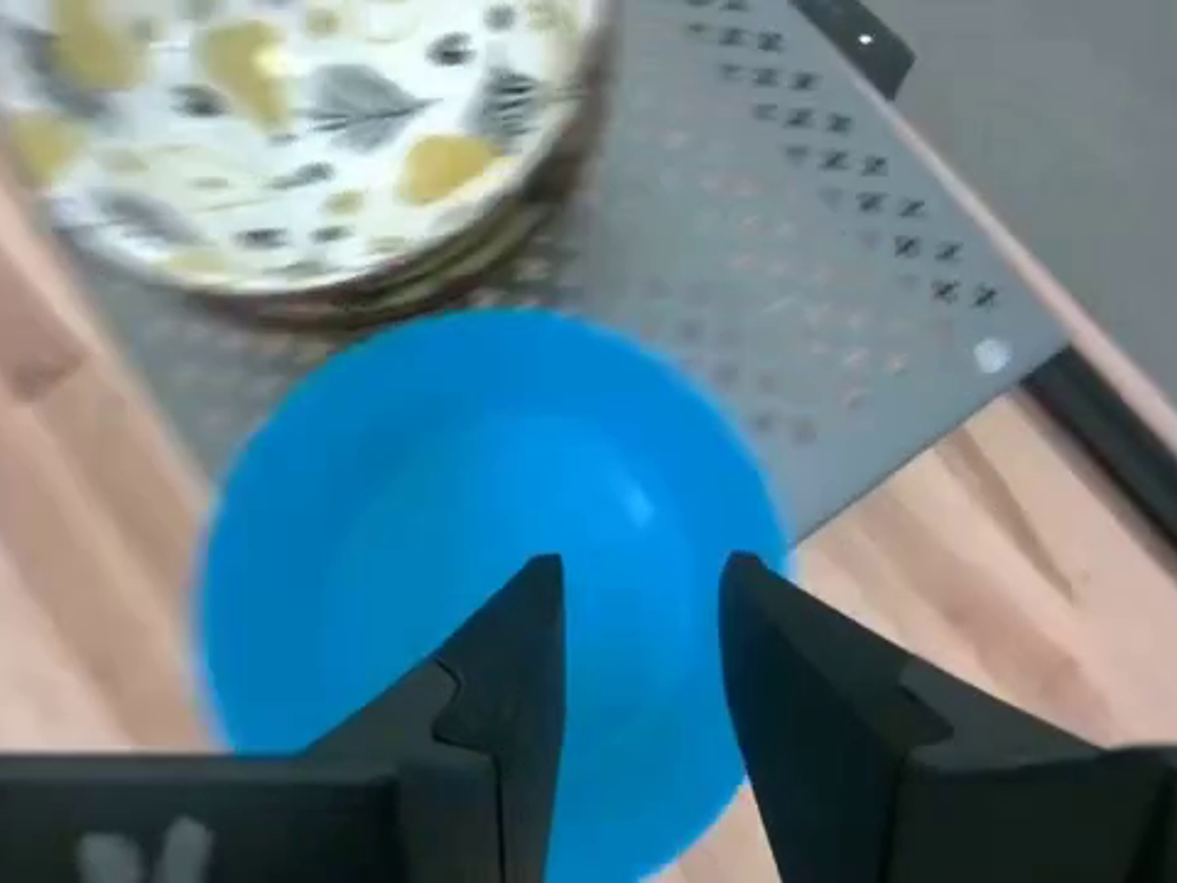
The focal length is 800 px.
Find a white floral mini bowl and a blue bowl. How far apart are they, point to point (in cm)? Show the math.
White floral mini bowl: at (263, 143), depth: about 18.8 cm
Blue bowl: at (494, 440), depth: about 18.9 cm
Difference in the image plane: about 8.9 cm
Depth difference = 18.9 - 18.8 = 0.1 cm
Straight-line distance = sqrt(difference in the image plane^2 + depth difference^2) = sqrt(8.9^2 + 0.1^2) = 8.9 cm
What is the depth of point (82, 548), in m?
0.349
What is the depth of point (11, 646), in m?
0.344
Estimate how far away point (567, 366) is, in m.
0.184
